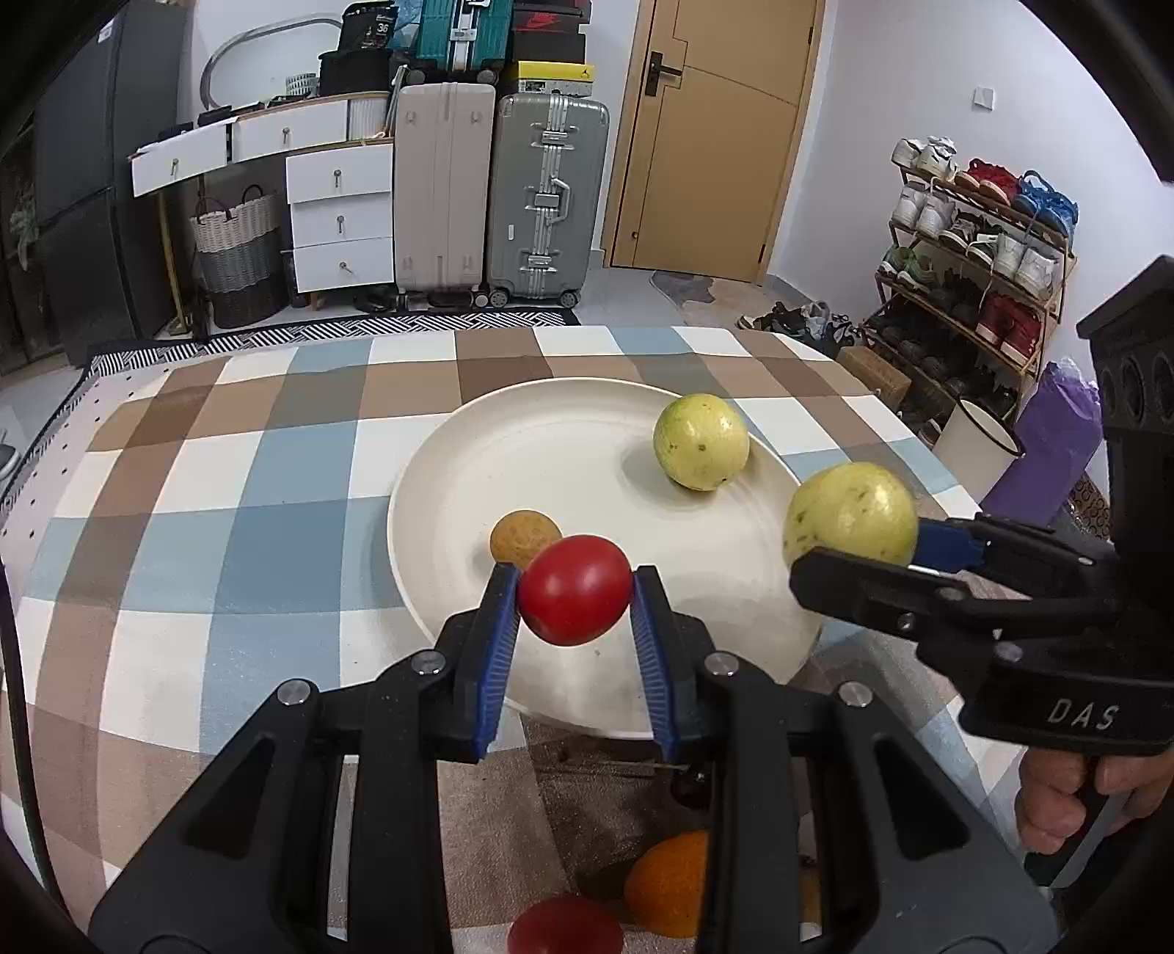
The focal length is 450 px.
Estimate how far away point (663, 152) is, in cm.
205.1
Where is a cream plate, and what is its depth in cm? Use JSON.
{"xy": [564, 448], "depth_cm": 28.3}
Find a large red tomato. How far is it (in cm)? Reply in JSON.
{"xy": [577, 588], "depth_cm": 11.2}
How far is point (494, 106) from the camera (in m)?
1.059
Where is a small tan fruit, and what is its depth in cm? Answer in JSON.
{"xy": [519, 534], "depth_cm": 19.8}
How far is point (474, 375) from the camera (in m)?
0.349
